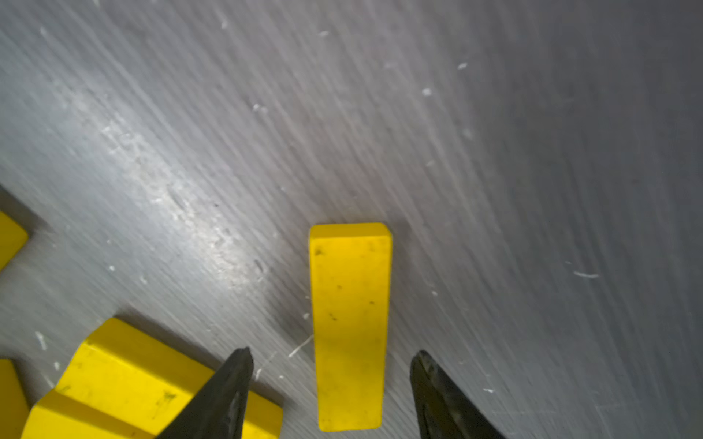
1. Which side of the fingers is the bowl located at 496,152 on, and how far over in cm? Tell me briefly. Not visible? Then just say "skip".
skip
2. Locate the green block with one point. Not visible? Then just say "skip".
skip
